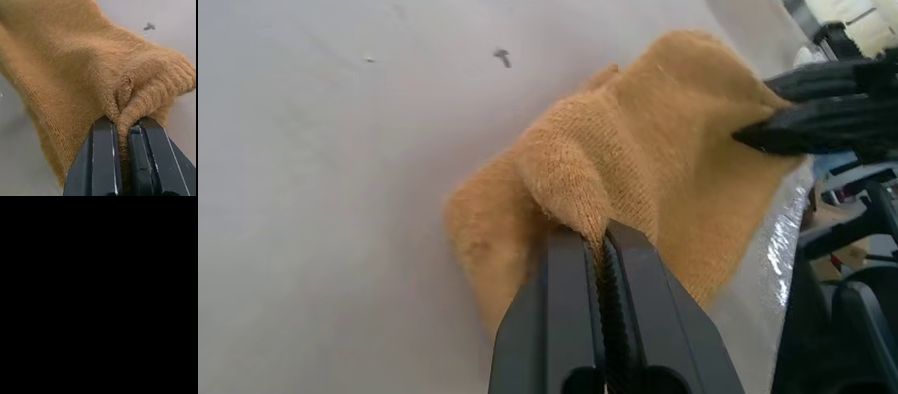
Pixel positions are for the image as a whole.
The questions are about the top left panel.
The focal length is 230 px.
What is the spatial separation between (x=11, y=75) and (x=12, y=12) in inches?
1.93

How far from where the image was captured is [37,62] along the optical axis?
0.13 m

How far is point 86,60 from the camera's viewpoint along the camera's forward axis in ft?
0.36

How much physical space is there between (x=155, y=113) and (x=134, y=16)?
111 mm

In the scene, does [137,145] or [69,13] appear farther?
[69,13]

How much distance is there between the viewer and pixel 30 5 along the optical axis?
5.66 inches

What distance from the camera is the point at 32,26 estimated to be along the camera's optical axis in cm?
14.0

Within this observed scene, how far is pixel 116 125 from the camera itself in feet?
0.26

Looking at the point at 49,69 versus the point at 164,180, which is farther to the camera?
the point at 49,69

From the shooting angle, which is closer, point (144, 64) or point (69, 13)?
point (144, 64)

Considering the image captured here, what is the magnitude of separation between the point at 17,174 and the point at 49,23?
91 mm

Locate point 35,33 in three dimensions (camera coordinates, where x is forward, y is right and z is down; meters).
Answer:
(0.138, -0.038, -0.039)

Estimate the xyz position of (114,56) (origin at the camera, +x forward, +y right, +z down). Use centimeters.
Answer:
(10.7, 0.8, -1.9)

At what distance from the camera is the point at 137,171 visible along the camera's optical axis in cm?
6.3

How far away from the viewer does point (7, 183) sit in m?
0.13

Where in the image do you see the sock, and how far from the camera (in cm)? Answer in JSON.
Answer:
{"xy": [60, 58], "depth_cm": 12.4}

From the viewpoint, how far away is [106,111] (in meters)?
0.09

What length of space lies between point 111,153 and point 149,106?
28mm
